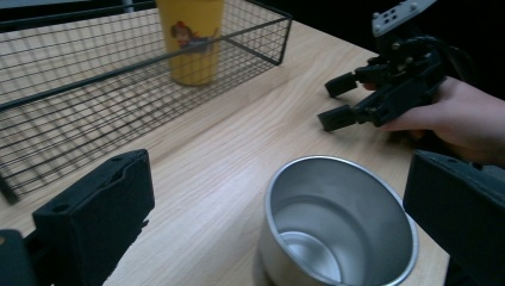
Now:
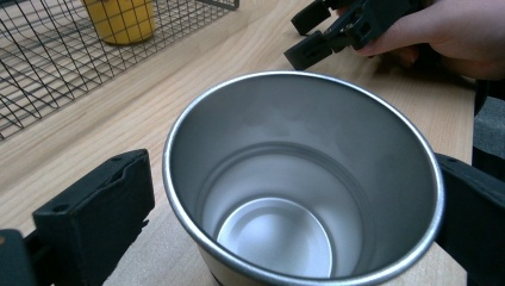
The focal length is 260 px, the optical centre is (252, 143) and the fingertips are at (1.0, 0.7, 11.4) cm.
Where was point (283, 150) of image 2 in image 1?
[319, 202]
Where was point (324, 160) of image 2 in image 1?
[346, 214]
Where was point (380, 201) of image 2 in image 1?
[379, 249]
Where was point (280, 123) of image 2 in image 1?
[320, 185]
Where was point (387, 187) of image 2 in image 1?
[384, 241]
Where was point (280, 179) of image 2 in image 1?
[310, 221]
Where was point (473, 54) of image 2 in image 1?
[465, 144]
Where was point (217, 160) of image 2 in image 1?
[275, 203]
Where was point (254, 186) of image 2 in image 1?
[291, 222]
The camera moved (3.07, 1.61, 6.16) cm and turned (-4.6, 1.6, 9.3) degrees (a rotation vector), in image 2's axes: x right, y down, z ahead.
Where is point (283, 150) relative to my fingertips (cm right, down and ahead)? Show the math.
Match in image 1: (319, 202)
Lens distortion: small
Without the rotation = (319, 202) rotated by (4.6, -1.6, -9.3) degrees = (317, 169)
Disparity in x = 317 - 283 = 34 px
Pixels from centre = 317 - 252 = 65 px
Depth = (focal length × move right - pixels from centre × move ahead) / disparity = (260 × 3.07 - 65 × 6.16) / 34 = (798.2 - 400.4) / 34 = 397.8 / 34 = 11.7 cm
Right of the camera = (x - centre x) × depth / focal length = (283 - 252) × 11.7 / 260 = 1.4 cm
Down from the camera = (y - centre y) × depth / focal length = (150 - 143) × 11.7 / 260 = 0.3 cm
From the fingertips = (right, down, depth) - fingertips = (1.4, 0.3, 11.7) - (1.0, 0.7, 11.4) = (0.4, -0.4, 0.3) cm
If I closed now, would that point be between the fingertips? yes
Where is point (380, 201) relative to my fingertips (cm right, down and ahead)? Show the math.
Match in image 1: (379, 249)
Lens distortion: small
Without the rotation = (379, 249) rotated by (4.6, -1.6, -9.3) degrees = (380, 204)
Disparity in y = 204 - 201 = 3 px, too small to triangulate
Depth by eye ≈ 9.8 cm
Right of the camera = (x - centre x) × depth / focal length = (380 - 252) × 9.8 / 260 = 4.8 cm
Down from the camera = (y - centre y) × depth / focal length = (201 - 143) × 9.8 / 260 = 2.2 cm
From the fingertips = (right, down, depth) - fingertips = (4.8, 2.2, 9.8) - (1.0, 0.7, 11.4) = (3.8, 1.5, -1.6) cm
If I closed now, would that point be between the fingertips? maybe
